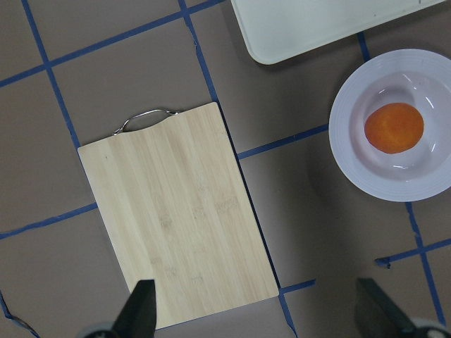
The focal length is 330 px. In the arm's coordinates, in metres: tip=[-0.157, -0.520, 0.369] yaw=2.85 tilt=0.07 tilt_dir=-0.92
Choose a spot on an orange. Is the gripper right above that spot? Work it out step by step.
Orange: at (393, 128)
Going straight down, the gripper lands at: (250, 188)
Error right in the picture ≈ 0.199 m
Error up in the picture ≈ 0.088 m
Picture right, in the arm's axes = (cos(yaw), sin(yaw)) = (cos(2.85), sin(2.85)) = (-0.958, 0.287)
Picture up, in the arm's axes = (-sin(yaw), cos(yaw)) = (-0.287, -0.958)
Move = error right × picture right + error up × picture up = 0.199 × (-0.958, 0.287) + 0.088 × (-0.287, -0.958) = (-0.216, -0.027) m
Target = tip + move = (-0.157, -0.520) + (-0.216, -0.027) = (-0.373, -0.547) m
Length of the move = √((-0.216)² + (-0.027)²) = 0.218 m
Lined up (within 0.02 m)? 0.218 ≥ 0.02, so no
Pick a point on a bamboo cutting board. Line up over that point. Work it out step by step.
Bamboo cutting board: at (166, 181)
Going straight down, the gripper lands at: (250, 188)
Error right in the picture ≈ -0.137 m
Error up in the picture ≈ 0.015 m
Picture right, in the arm's axes = (cos(yaw), sin(yaw)) = (cos(2.85), sin(2.85)) = (-0.958, 0.287)
Picture up, in the arm's axes = (-sin(yaw), cos(yaw)) = (-0.287, -0.958)
Move = error right × picture right + error up × picture up = -0.137 × (-0.958, 0.287) + 0.015 × (-0.287, -0.958) = (0.127, -0.054) m
Target = tip + move = (-0.157, -0.520) + (0.127, -0.054) = (-0.030, -0.574) m
Length of the move = √(0.127² + (-0.054)²) = 0.138 m
Lined up to begin with (within 0.02 m)? 0.138 ≥ 0.02, so no
